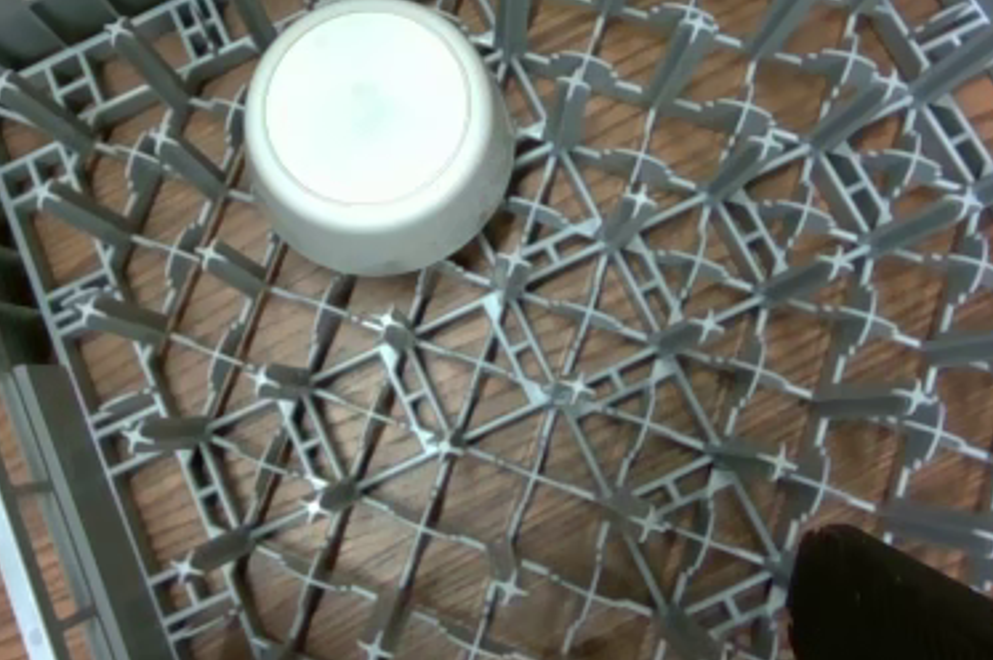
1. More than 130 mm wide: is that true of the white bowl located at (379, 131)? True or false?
False.
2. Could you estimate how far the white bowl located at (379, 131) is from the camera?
33.4 cm.
